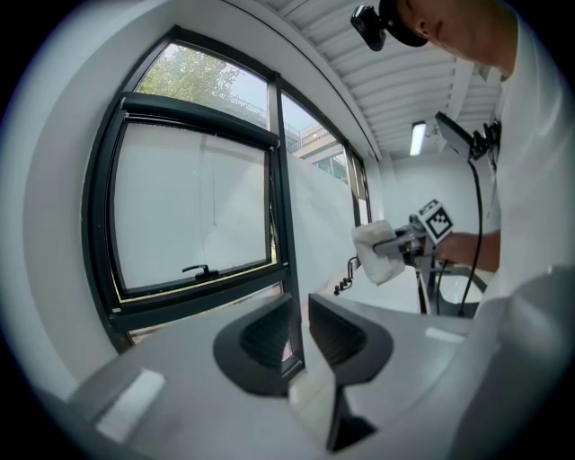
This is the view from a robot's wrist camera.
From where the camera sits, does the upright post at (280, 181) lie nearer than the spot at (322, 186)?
yes
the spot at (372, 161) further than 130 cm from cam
yes
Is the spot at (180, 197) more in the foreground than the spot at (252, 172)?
yes
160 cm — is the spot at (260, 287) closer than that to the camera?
yes
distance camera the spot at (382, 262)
29.4 cm
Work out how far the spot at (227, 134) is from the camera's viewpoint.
54.4 cm
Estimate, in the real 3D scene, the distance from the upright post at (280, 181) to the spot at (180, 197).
51.6 cm
